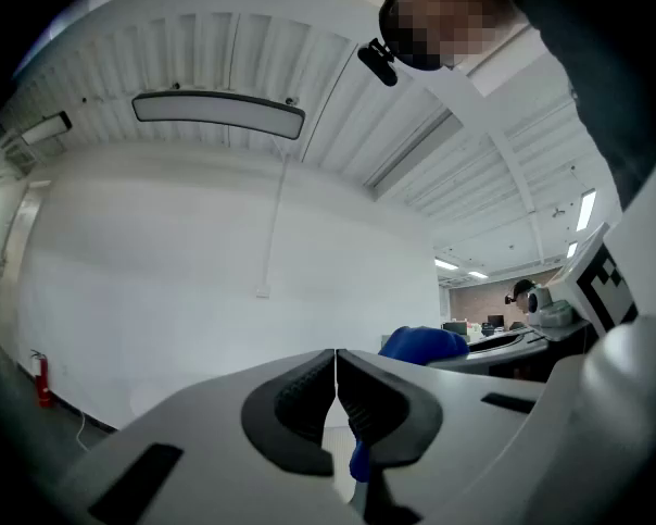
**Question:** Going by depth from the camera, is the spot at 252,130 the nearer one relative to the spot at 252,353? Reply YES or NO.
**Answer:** NO

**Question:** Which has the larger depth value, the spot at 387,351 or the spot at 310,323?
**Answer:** spot at 310,323

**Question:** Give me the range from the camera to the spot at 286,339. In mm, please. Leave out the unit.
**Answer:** 1015

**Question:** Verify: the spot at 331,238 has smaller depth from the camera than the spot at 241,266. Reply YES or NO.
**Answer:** NO

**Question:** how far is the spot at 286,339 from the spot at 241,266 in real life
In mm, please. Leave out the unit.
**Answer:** 570

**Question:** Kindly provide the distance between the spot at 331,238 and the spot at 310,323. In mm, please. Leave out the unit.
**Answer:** 691

